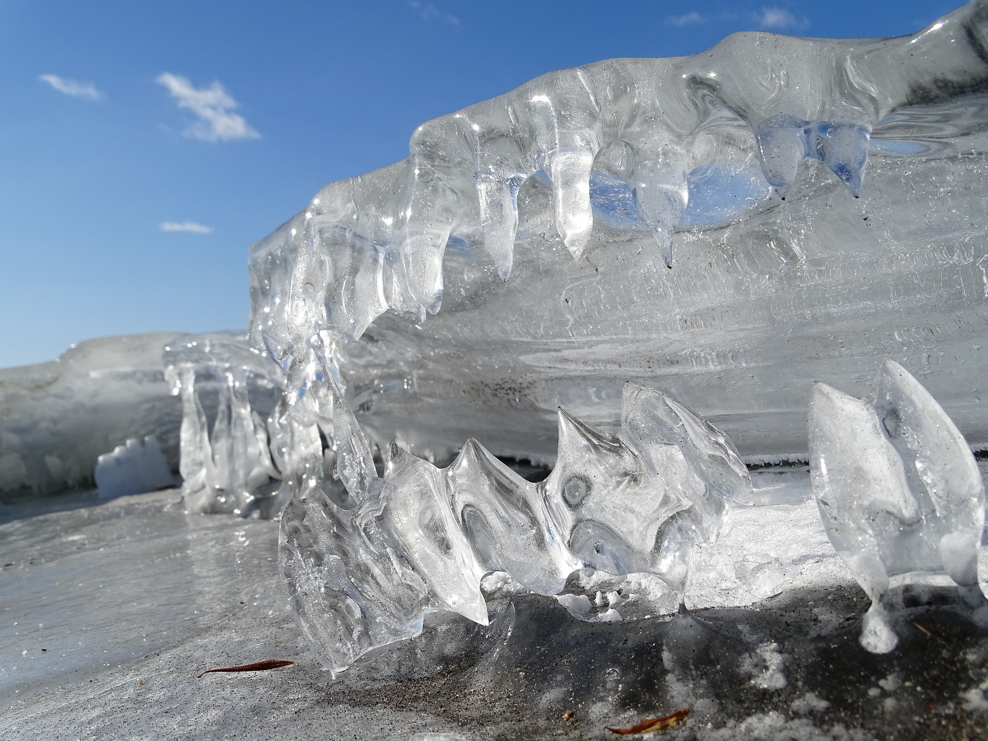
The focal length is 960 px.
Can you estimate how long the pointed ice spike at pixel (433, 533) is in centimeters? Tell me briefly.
About 9cm, I think.
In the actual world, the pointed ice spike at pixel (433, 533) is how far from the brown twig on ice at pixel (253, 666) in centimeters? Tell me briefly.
10cm or so.
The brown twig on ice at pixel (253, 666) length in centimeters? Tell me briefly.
Around 4cm, longest side.
